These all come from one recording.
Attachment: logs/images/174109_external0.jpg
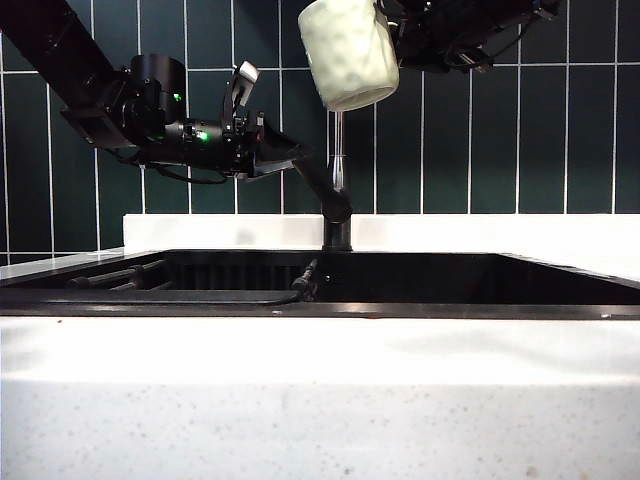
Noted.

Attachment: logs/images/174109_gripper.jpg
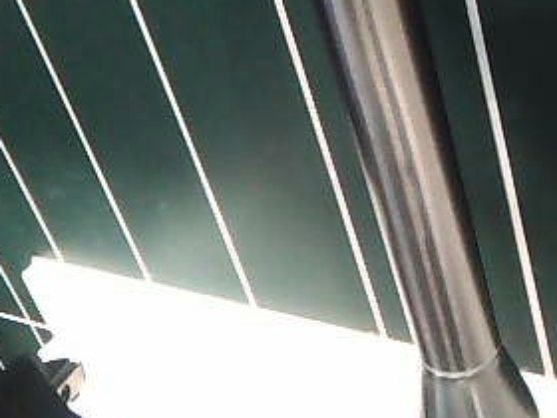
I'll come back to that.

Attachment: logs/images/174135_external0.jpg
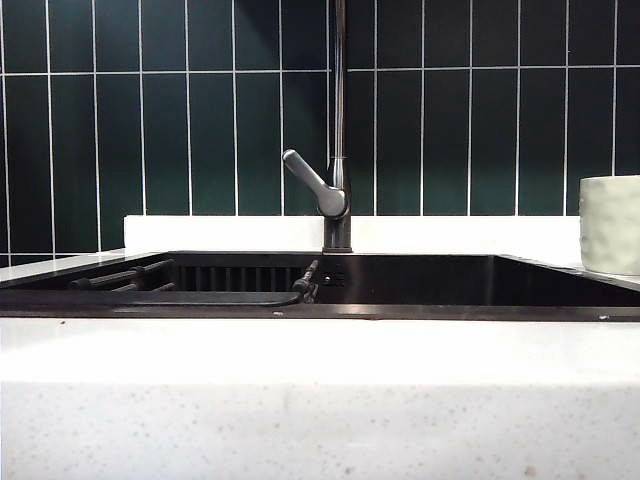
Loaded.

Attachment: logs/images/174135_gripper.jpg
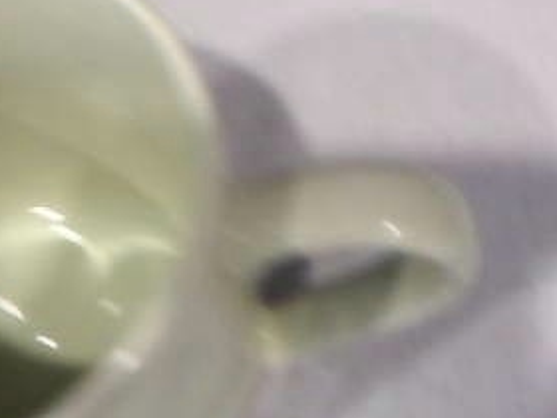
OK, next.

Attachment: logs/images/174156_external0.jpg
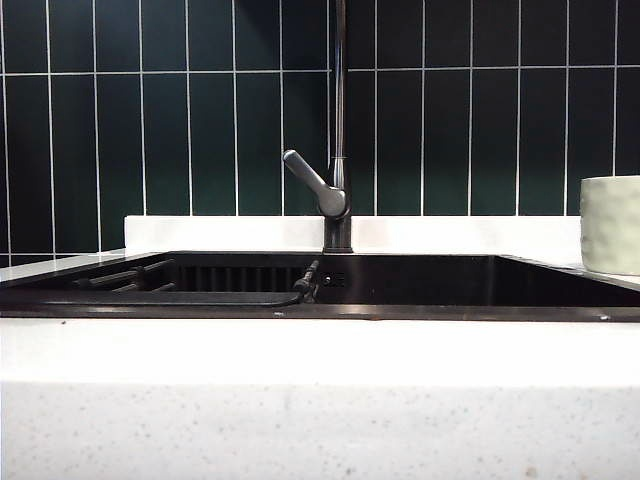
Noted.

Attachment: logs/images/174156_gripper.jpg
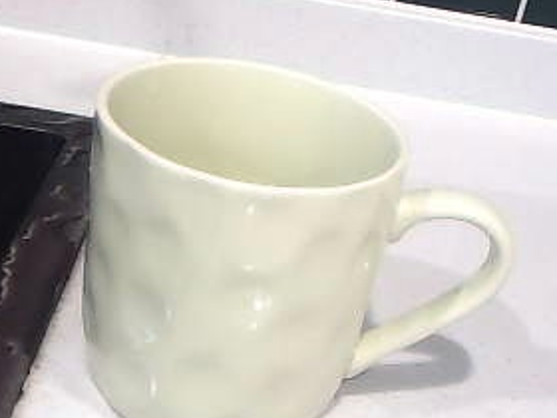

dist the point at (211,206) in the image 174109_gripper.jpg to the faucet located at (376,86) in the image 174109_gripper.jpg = 0.214 m
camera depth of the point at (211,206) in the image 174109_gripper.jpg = 0.417 m
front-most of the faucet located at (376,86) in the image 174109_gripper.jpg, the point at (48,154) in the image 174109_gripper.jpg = the faucet located at (376,86) in the image 174109_gripper.jpg
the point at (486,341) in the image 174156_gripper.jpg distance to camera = 0.345 m
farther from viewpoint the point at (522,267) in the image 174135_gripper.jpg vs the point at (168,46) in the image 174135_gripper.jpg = the point at (522,267) in the image 174135_gripper.jpg
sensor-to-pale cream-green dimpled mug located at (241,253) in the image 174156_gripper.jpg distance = 0.232 m
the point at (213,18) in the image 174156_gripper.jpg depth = 0.535 m
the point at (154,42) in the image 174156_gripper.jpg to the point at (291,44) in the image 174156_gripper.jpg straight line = 0.083 m
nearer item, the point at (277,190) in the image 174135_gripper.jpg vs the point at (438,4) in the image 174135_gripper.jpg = the point at (277,190) in the image 174135_gripper.jpg
